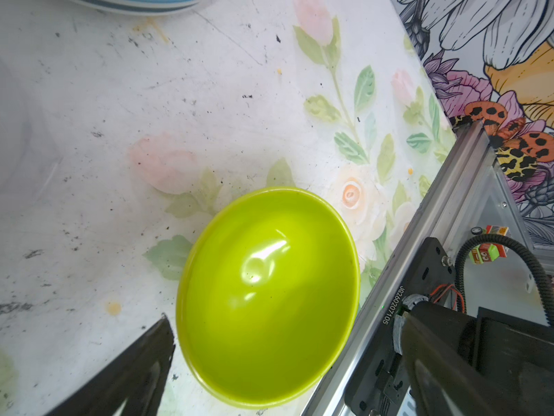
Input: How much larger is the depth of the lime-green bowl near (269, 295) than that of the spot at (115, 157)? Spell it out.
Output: Three centimetres
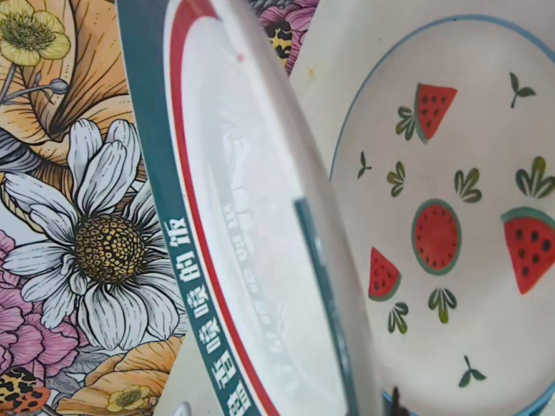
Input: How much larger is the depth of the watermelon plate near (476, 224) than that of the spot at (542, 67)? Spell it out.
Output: Three centimetres
